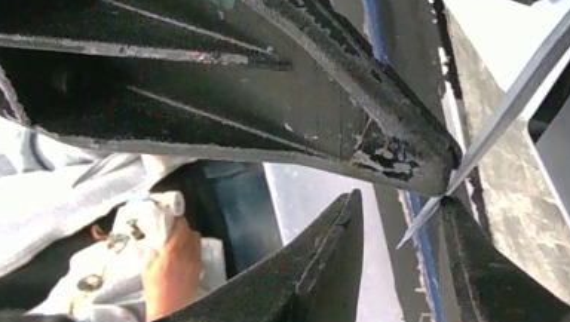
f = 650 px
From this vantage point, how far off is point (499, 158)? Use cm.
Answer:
roughly 22.2 cm
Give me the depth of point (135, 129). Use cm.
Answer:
roughly 13.3 cm
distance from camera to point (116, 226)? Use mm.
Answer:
roughly 1058 mm
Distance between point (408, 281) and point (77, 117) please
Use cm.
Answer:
roughly 24.4 cm
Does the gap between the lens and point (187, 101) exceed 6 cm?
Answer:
yes
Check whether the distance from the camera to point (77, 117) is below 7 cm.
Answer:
no
